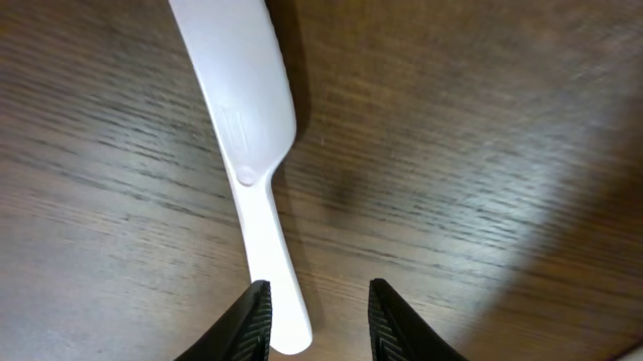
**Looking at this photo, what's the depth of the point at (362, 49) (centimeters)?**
Looks like 7.3 centimeters.

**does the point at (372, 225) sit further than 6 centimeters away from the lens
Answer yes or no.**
Yes.

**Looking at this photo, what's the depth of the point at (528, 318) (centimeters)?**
Roughly 12.3 centimeters.

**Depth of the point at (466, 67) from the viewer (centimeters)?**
It's roughly 7.3 centimeters from the lens.

